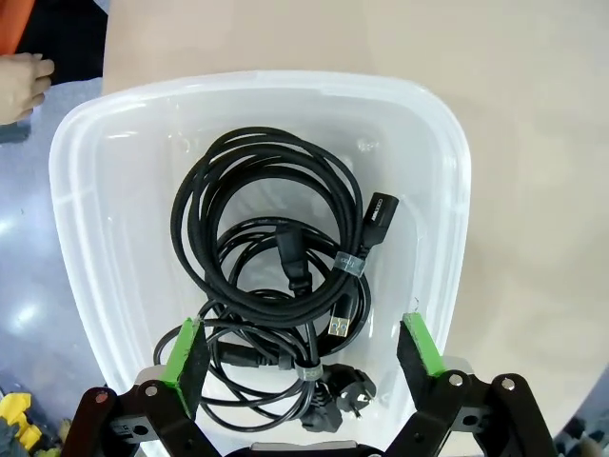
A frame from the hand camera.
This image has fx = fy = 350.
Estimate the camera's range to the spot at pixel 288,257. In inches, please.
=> I'd say 8.7in.
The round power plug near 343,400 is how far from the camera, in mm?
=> Looks like 264mm.
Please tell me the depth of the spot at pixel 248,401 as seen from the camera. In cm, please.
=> Somewhere near 27.6cm.
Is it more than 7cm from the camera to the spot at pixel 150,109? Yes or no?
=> yes
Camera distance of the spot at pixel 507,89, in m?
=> Maybe 0.213m.
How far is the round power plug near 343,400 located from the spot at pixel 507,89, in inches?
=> Around 11.0in, point to point.
